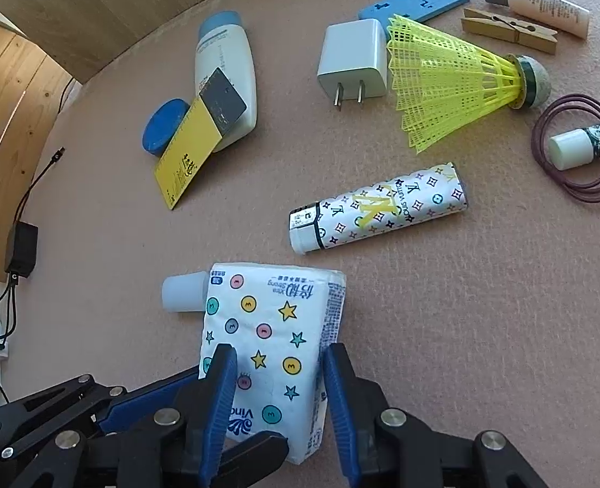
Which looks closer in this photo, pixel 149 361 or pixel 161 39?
pixel 149 361

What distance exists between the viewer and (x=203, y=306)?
17.5 centimetres

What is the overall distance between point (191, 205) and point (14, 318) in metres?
0.312

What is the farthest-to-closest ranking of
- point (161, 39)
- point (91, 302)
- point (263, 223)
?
point (161, 39), point (91, 302), point (263, 223)

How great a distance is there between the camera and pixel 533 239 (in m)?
0.117

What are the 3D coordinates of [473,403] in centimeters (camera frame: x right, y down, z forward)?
(7.1, 6.2, 11.0)

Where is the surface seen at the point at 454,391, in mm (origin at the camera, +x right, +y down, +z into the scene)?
(63, 58, 116)

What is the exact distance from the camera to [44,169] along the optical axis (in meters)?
0.389

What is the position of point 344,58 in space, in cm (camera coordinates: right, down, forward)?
(2.5, -10.1, 16.2)

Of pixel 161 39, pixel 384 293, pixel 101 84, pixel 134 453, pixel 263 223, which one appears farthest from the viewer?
pixel 101 84

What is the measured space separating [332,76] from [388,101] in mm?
33

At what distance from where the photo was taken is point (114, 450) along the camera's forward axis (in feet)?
0.209

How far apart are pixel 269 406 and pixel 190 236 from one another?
12.8 cm

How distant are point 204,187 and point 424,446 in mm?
193

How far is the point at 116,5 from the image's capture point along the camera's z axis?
325 millimetres

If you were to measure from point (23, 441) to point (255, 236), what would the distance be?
0.156 m

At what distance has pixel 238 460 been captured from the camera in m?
0.090

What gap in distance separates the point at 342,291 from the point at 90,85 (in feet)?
1.828

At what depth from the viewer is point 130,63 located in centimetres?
36.9

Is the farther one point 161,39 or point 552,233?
point 161,39

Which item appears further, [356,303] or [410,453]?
[356,303]

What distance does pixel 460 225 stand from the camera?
134 millimetres

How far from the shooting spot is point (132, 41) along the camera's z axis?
387 millimetres
